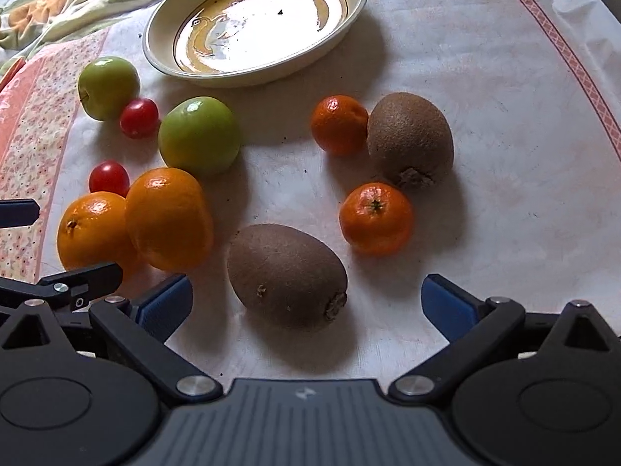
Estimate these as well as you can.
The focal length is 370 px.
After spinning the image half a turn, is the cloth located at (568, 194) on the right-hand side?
no
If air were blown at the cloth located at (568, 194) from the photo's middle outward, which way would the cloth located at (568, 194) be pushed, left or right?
right
